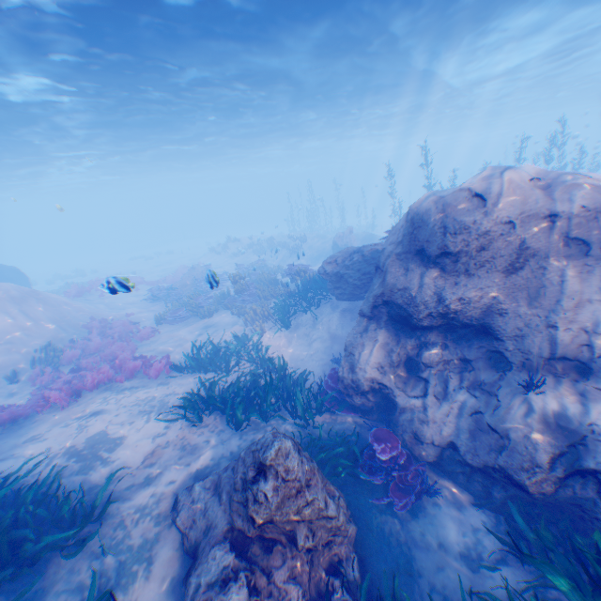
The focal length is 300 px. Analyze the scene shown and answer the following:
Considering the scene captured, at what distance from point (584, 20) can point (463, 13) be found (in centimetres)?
882

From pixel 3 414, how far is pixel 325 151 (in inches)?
2172

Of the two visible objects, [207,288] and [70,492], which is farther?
[207,288]

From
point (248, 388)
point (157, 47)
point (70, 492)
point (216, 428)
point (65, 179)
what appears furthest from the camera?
point (65, 179)

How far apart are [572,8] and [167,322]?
2677cm

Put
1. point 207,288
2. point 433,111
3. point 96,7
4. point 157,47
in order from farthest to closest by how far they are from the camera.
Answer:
point 433,111 → point 207,288 → point 157,47 → point 96,7

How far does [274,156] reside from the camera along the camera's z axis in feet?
164

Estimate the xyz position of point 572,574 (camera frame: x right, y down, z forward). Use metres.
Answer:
(3.54, 3.57, 3.92)

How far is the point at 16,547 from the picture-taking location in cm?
500

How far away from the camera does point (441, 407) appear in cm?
676

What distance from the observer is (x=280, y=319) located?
13875mm

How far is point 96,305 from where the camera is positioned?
19766 millimetres

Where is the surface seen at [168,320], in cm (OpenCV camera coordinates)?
(-765, 117, 1742)

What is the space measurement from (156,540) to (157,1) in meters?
15.6

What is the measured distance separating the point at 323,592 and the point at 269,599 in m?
0.98

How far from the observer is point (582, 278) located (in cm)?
591

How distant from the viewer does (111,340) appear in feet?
49.8

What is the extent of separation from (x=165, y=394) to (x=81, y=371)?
17.6 ft

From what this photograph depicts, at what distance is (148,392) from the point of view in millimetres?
9906

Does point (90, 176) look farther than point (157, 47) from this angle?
Yes

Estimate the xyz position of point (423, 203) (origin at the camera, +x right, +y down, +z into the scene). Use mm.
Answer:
(2936, -2311, 7145)

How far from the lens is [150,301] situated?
2205 centimetres

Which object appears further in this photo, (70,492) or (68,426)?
(68,426)
